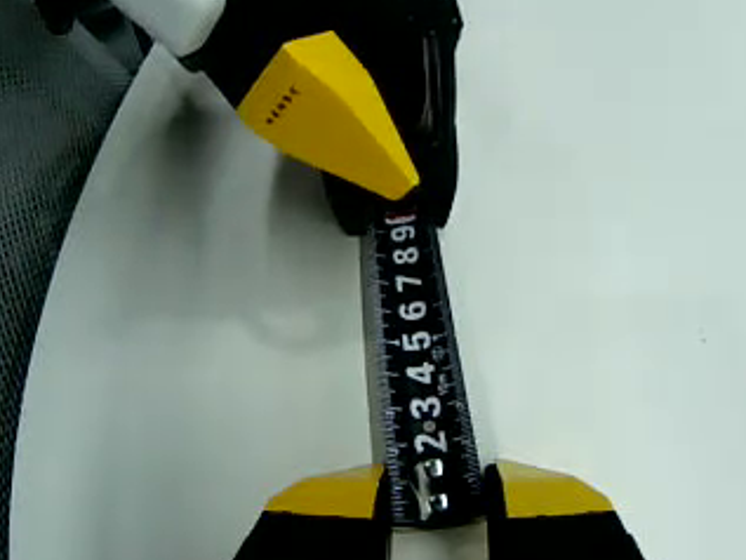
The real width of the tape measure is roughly 1.0in.
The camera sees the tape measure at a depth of 5.0in.
